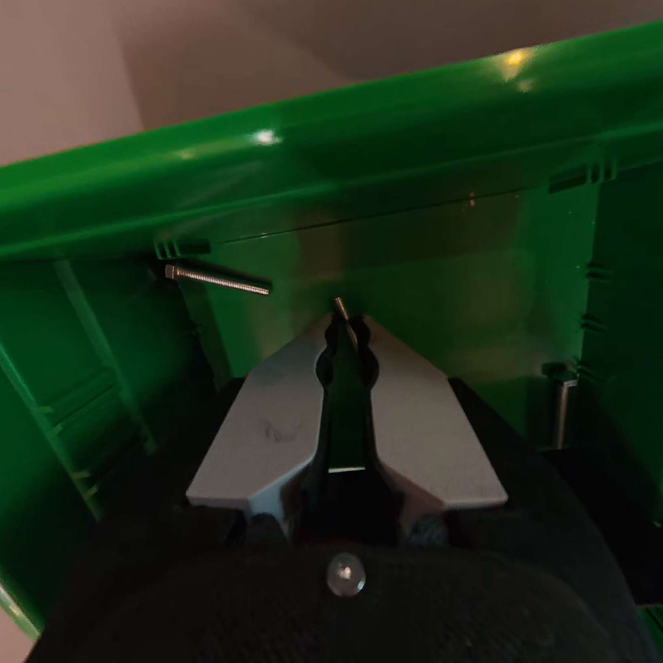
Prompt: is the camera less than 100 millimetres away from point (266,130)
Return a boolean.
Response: True

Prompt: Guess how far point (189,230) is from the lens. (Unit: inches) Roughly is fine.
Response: 4 inches.

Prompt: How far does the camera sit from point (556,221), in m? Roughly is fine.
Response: 0.13 metres.

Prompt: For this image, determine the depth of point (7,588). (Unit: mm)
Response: 82 millimetres.

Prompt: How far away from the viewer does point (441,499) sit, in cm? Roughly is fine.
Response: 6 centimetres.

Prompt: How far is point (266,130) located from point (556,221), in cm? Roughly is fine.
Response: 14 centimetres.

